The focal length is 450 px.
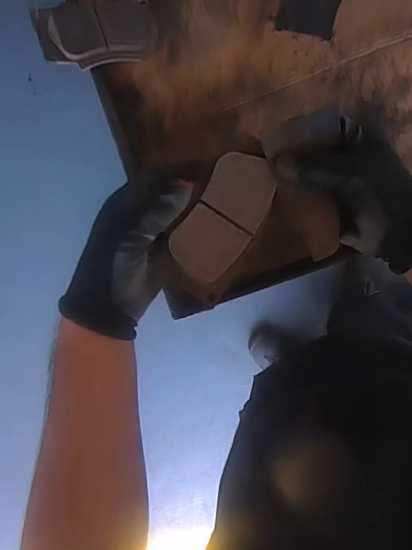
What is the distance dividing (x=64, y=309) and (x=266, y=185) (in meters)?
0.187

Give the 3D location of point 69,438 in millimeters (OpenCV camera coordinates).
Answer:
(-107, 128, 357)

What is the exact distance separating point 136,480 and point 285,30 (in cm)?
49.0

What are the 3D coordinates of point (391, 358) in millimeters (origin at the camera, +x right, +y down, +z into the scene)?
(221, 99, 529)

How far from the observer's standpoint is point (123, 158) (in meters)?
0.525

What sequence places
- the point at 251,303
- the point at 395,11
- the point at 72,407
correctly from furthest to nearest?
the point at 251,303
the point at 395,11
the point at 72,407

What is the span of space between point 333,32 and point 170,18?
18.9 cm

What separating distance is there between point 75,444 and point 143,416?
1128mm

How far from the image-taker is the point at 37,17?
495 millimetres

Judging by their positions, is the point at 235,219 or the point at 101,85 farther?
the point at 101,85

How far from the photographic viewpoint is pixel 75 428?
14.19 inches

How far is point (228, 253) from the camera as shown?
0.359 metres

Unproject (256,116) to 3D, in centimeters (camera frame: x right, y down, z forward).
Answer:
(5.9, -18.3, 52.1)

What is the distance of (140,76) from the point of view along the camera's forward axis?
1.775 feet

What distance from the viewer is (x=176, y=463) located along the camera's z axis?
1.421m

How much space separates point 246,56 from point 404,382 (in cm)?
40.7

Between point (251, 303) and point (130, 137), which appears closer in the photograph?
point (130, 137)

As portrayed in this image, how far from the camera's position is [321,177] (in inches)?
13.16

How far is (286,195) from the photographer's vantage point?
35.8 centimetres

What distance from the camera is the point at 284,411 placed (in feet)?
1.728

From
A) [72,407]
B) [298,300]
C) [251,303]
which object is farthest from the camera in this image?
[251,303]

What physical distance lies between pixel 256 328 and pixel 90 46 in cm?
95.4

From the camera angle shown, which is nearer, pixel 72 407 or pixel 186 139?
pixel 72 407
